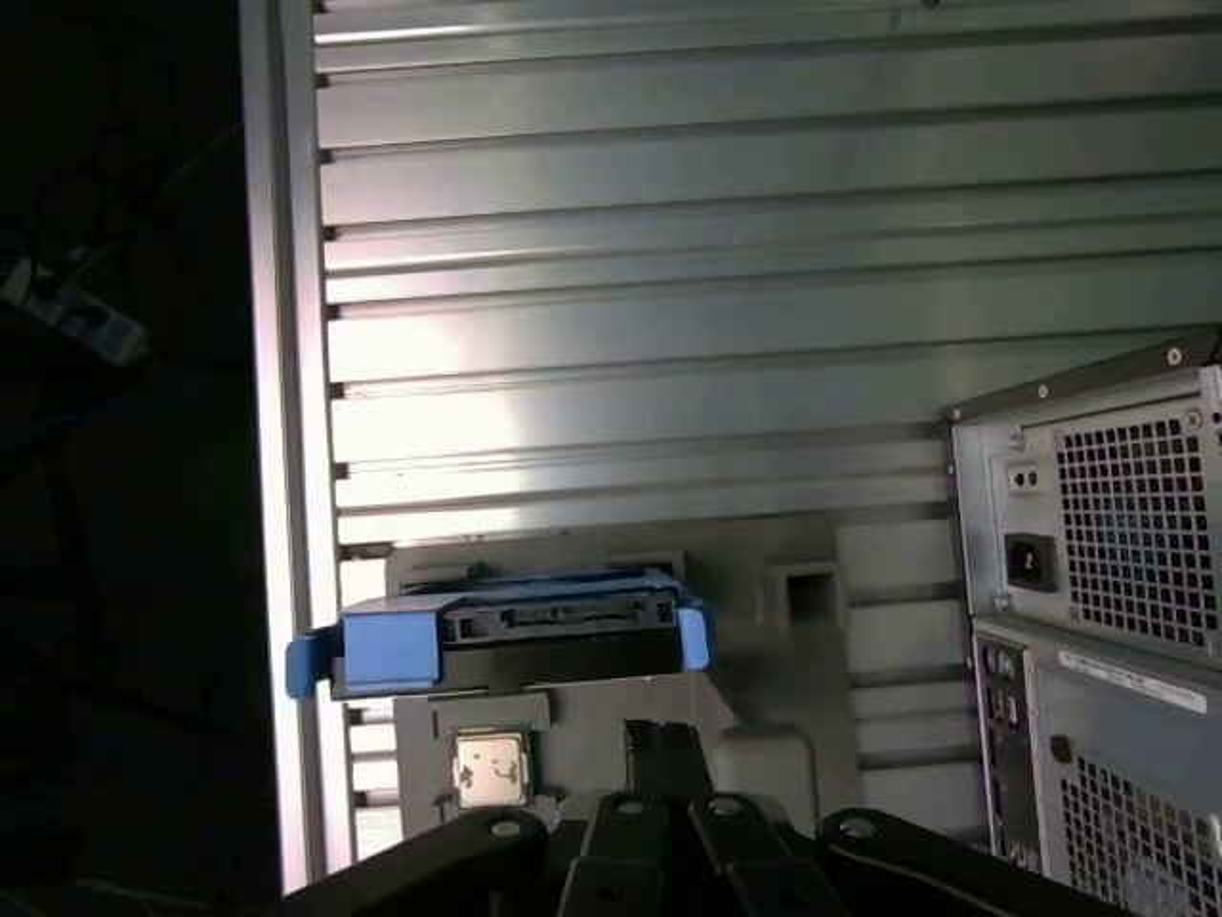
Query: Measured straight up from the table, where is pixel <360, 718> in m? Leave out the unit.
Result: 0.000
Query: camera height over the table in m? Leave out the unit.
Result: 0.369
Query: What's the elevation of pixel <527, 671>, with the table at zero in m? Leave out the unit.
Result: 0.155
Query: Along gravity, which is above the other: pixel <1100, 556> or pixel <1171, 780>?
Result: pixel <1171, 780>
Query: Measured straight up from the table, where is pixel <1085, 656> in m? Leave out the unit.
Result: 0.097
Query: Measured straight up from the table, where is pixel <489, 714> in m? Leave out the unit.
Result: 0.016
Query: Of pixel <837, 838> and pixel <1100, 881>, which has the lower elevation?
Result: pixel <1100, 881>
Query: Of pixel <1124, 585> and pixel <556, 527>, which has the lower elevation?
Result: pixel <556, 527>
